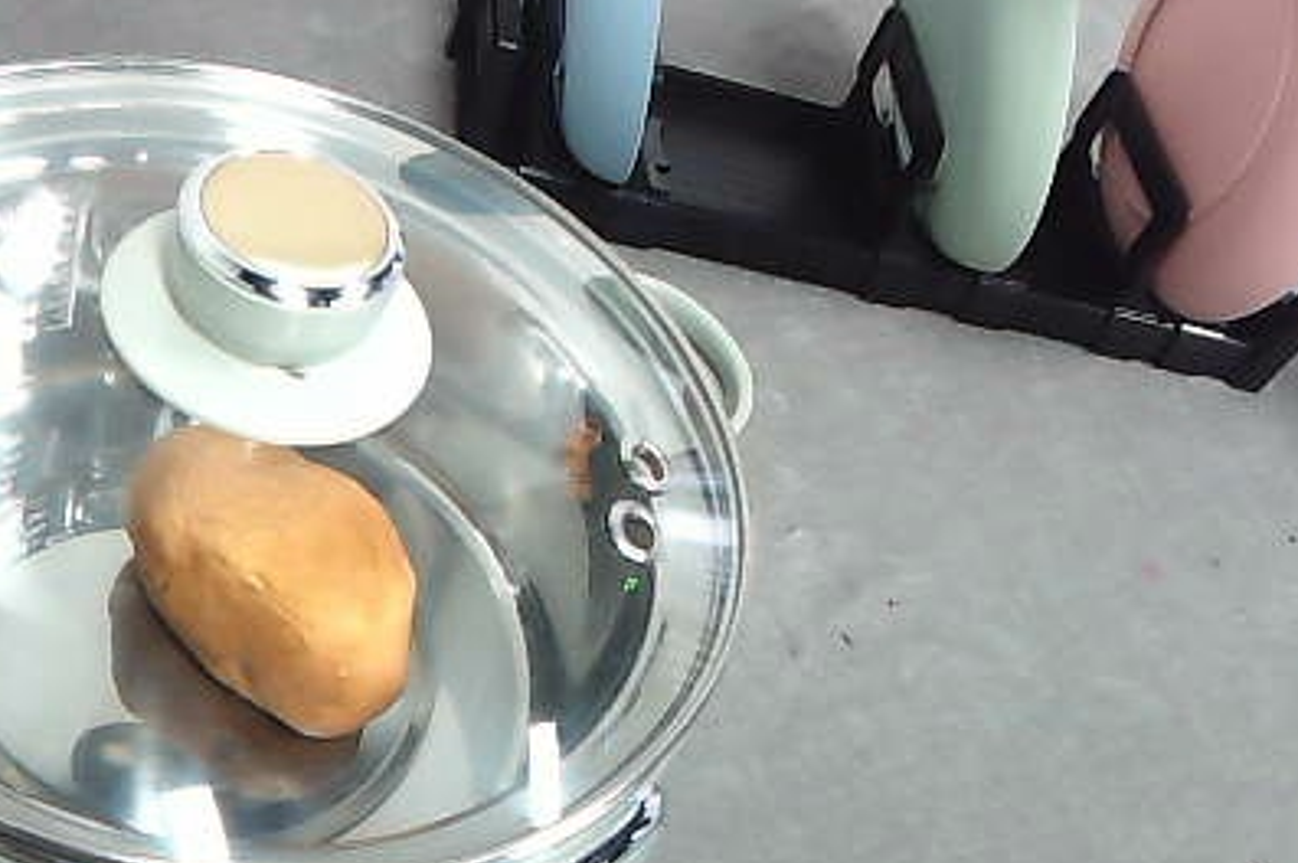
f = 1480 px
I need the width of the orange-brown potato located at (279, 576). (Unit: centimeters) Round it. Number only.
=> 9
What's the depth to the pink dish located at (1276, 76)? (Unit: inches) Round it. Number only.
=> 23
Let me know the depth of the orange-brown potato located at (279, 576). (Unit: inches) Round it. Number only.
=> 14
